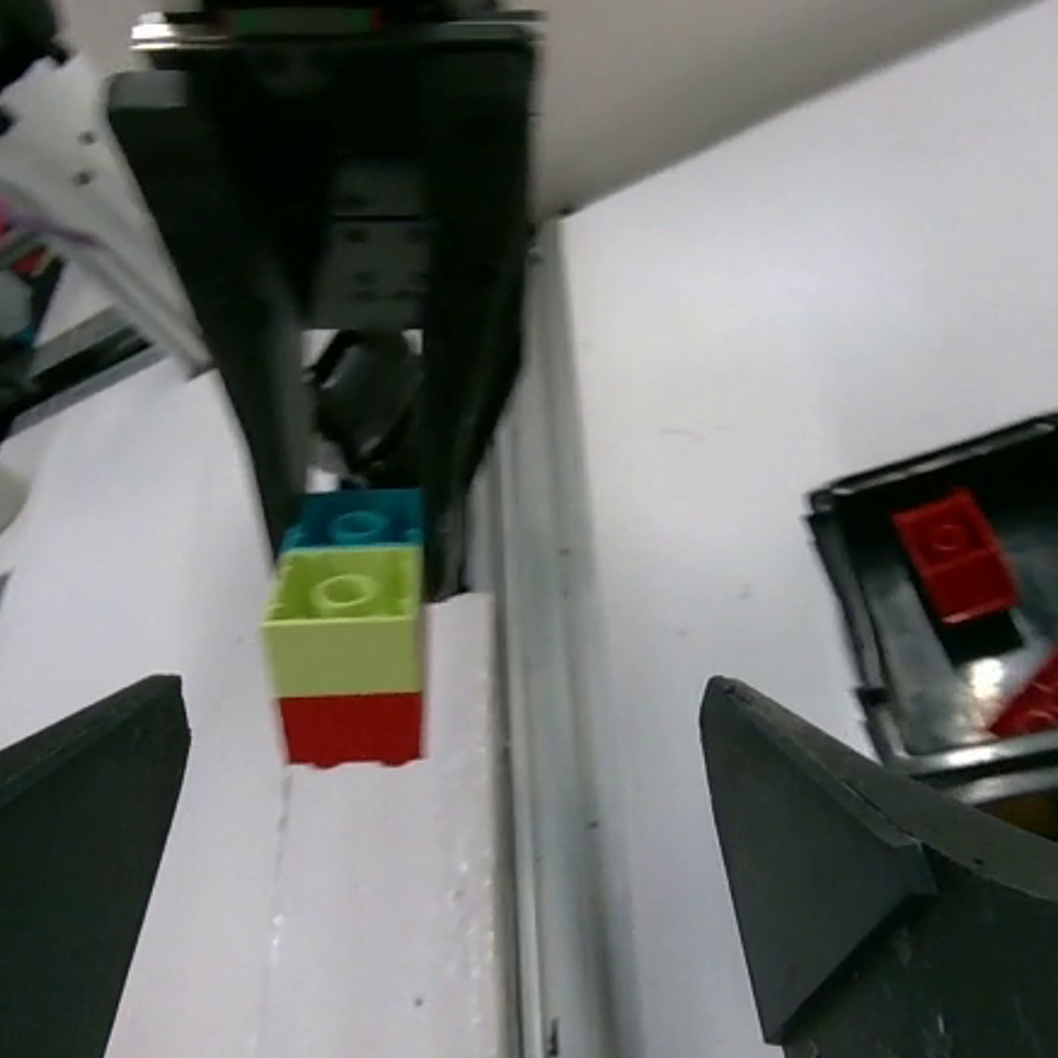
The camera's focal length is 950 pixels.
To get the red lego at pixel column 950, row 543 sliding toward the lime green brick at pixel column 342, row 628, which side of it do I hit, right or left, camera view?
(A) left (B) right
(B)
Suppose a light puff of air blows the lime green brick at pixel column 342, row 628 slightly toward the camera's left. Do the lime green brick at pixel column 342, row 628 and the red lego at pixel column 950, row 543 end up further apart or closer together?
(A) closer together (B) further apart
(B)
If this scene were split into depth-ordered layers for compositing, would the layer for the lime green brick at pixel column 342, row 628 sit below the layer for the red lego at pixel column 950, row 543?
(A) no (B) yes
(A)
